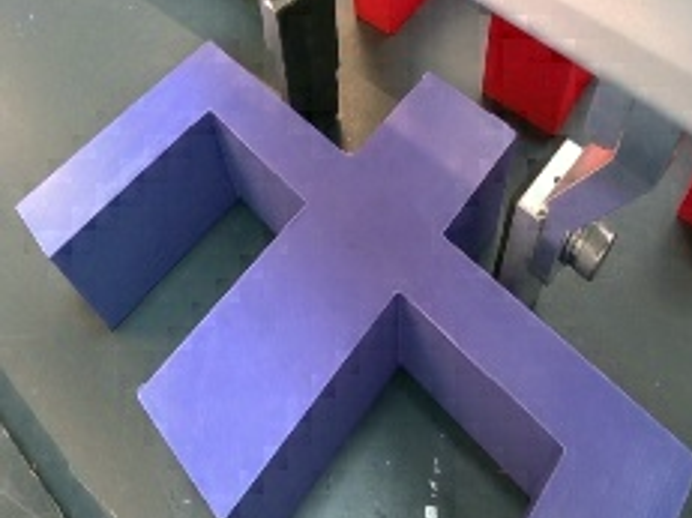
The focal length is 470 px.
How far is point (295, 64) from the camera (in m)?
0.164
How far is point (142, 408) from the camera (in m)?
0.132
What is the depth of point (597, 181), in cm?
9.6
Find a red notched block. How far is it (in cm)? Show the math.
Position in the image: (522, 76)
Edges: (486, 52), (570, 104)
Apparent span = √((570 − 486)² + (104 − 52)²) = 99 px
Real span ≈ 3.2 cm
Distance = focal length × real span ÷ apparent span = 470 × 3.2 ÷ 99 = 15.2 cm
